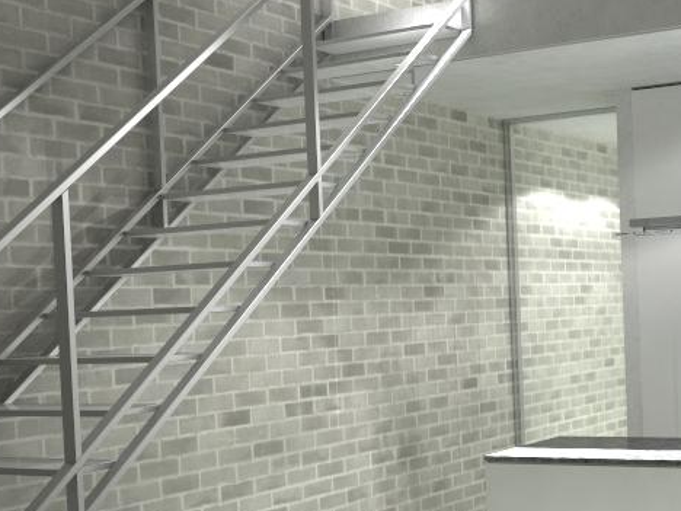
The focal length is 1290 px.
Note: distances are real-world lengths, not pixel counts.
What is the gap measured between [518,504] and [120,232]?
7.37ft

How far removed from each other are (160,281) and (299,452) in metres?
1.35

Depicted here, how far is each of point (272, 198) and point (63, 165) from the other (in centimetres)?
144

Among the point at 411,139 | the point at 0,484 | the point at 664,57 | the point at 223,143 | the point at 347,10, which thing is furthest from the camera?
the point at 411,139

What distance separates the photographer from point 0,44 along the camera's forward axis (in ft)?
17.5

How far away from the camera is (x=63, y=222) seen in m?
4.29

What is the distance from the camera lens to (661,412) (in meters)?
7.66

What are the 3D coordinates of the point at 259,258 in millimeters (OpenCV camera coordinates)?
(-405, 18, 6640)

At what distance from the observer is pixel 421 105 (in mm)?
8088

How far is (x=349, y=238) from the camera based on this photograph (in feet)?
24.1

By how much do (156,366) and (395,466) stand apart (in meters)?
3.25

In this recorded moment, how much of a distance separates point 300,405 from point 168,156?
155 cm

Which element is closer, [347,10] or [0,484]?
[0,484]

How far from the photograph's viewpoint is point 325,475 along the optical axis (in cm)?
700

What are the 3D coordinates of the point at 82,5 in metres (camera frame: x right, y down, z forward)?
(-1.09, -1.06, 5.74)

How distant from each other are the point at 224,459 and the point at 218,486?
0.14 meters

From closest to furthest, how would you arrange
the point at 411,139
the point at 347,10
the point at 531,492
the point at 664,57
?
1. the point at 531,492
2. the point at 664,57
3. the point at 347,10
4. the point at 411,139

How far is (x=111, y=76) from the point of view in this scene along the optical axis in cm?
585

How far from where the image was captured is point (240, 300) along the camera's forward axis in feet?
21.3

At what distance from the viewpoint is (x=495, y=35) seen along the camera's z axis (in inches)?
262

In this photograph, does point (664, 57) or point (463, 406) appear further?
point (463, 406)

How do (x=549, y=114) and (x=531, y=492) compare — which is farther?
(x=549, y=114)

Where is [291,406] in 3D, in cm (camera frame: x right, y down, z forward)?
(-26, 79, 678)
